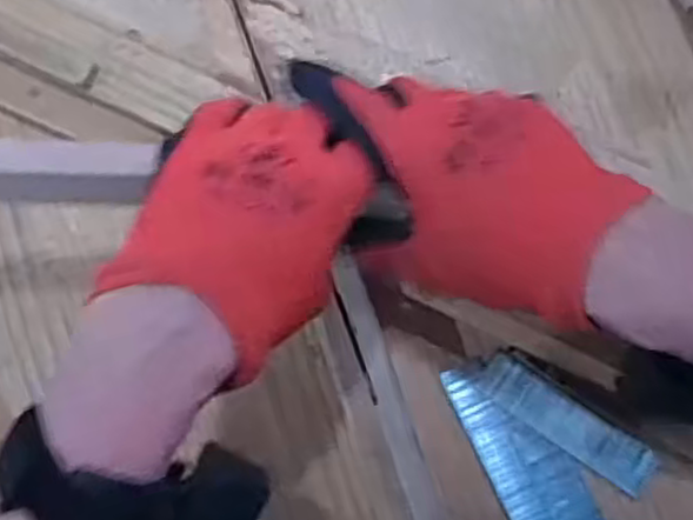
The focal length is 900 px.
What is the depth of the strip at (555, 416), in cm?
54.2
